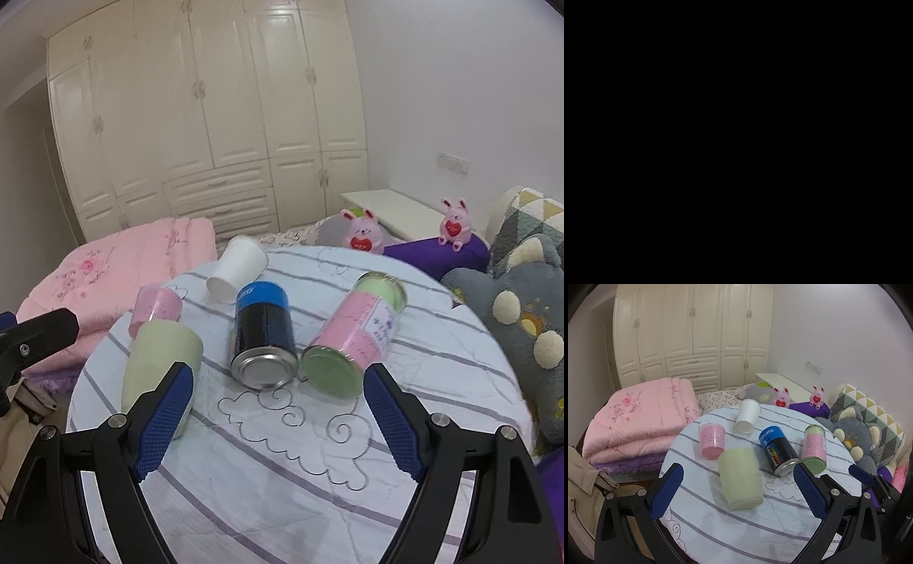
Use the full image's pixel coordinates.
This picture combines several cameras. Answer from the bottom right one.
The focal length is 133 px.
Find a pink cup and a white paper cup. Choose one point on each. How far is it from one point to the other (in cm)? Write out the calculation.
Pink cup: pixel (711, 440), depth ~ 28.5 cm
White paper cup: pixel (747, 416), depth ~ 36.0 cm
Gap across the image ~ 10.0 cm
Depth gap = 36.0 - 28.5 = 7.5 cm
Total distance = sqrt(gap across the image**2 + depth gap**2) = sqrt(10.0**2 + 7.5**2) = 12.5 cm
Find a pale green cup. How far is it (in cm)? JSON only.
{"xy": [739, 481], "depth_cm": 20.3}
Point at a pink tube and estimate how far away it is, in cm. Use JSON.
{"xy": [814, 448], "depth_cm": 26.3}
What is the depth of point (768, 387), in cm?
134.2
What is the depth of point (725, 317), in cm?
135.5
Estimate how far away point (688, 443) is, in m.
0.338
